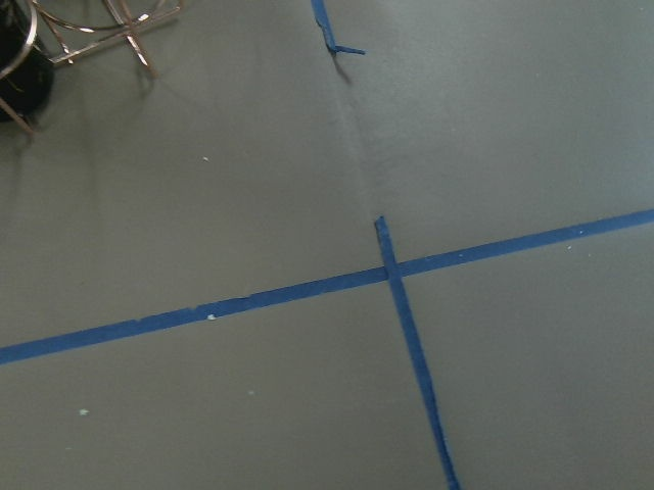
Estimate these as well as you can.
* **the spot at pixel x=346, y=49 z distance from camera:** 364 mm
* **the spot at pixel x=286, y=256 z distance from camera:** 317 mm
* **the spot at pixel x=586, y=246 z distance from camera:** 348 mm
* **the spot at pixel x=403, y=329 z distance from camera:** 314 mm
